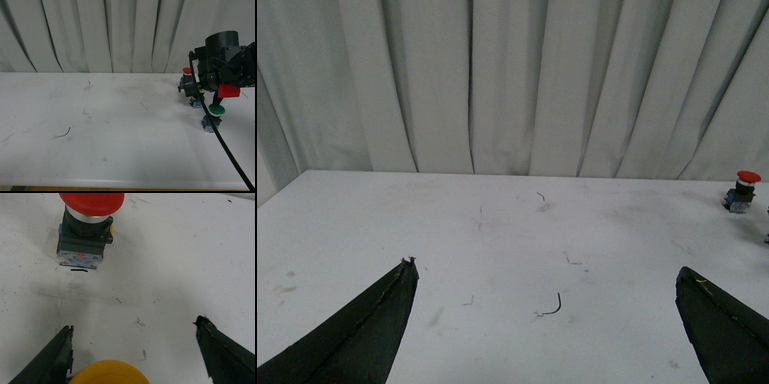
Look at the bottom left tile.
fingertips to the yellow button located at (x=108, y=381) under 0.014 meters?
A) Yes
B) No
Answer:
B
